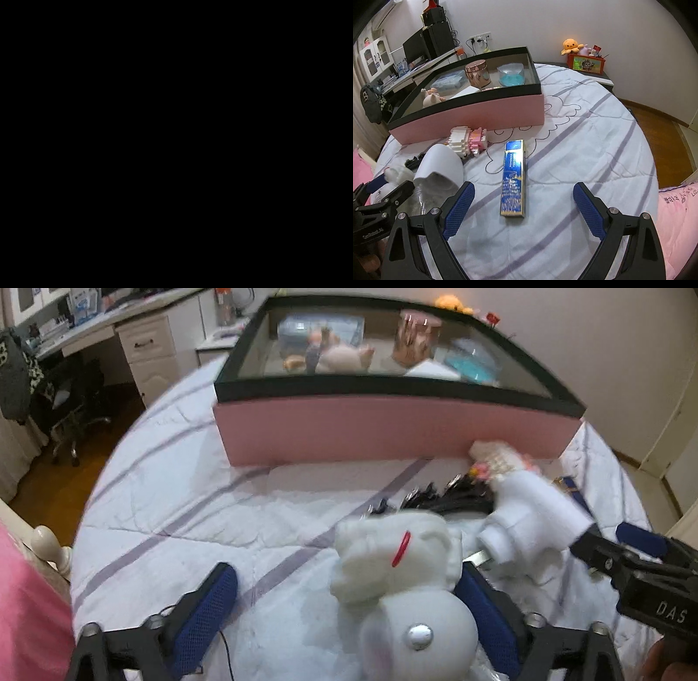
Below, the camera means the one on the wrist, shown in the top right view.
Q: Distance of the copper jar at column 478, row 73 from the lens?
A: 22.5 centimetres
Q: Tell me how far into the scene the pink box at column 473, row 113 sits, measured from the camera.
A: 15.1 centimetres
Q: The bed at column 568, row 133 further away than the blue rectangular box at column 514, row 176? Yes or no?
A: Yes
Q: The brick-built model at column 468, row 141 and the spot at pixel column 602, row 172: which is further from the camera?
A: The brick-built model at column 468, row 141
Q: Measure the straight-line distance from the spot at pixel column 417, row 140 to the bed at column 568, row 133.
A: 23.9 centimetres
Q: Out of the spot at pixel column 468, row 239 and the spot at pixel column 486, row 178, which is closer in?
A: The spot at pixel column 468, row 239
